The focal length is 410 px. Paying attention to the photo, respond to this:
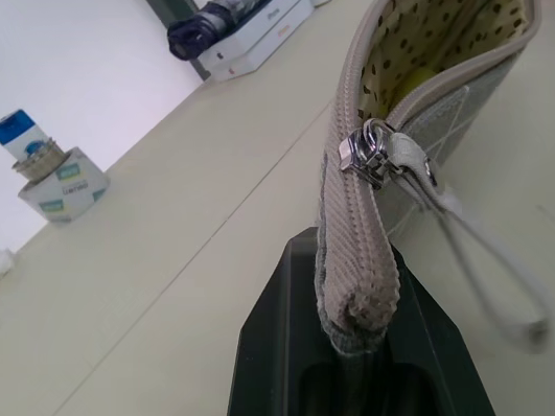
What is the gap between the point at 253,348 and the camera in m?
0.061

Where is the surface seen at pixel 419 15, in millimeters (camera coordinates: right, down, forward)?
(47, -64, 134)

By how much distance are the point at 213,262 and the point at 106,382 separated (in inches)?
3.67

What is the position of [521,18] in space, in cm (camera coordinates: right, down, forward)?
(8.5, -6.6, 13.9)

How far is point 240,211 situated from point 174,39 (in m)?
0.352

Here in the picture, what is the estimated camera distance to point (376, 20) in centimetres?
11.2

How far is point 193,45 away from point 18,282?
363 mm

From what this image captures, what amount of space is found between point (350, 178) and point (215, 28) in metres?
0.564

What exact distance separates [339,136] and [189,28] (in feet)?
1.778

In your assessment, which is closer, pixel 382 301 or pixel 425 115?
pixel 382 301

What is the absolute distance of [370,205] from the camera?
2.62 inches

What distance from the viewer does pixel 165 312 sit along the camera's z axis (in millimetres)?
266

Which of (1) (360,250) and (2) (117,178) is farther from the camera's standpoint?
(2) (117,178)

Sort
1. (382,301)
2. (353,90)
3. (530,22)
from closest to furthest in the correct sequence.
(382,301) < (353,90) < (530,22)

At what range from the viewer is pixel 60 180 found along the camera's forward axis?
50.8 cm

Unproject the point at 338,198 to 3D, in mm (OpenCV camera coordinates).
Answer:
(10, -2, 69)

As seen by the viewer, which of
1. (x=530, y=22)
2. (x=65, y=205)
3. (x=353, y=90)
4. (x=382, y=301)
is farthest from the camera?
(x=65, y=205)

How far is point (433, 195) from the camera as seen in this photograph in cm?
7.5

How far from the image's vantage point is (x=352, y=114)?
82 millimetres

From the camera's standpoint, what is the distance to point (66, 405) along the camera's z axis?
0.251 metres

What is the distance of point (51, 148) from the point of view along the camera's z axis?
515 millimetres

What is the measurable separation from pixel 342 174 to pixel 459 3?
0.364 feet

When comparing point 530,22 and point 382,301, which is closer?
point 382,301
